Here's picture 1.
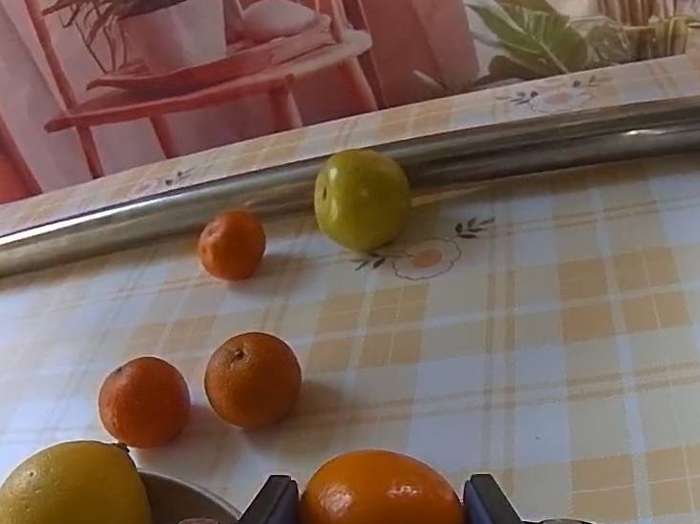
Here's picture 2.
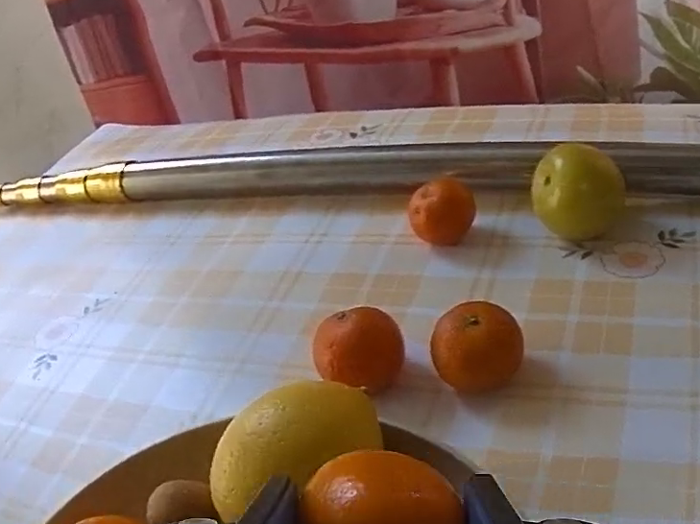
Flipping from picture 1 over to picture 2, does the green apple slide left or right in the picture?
right
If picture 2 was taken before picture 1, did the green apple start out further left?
no
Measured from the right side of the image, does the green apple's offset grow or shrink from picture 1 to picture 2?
shrink
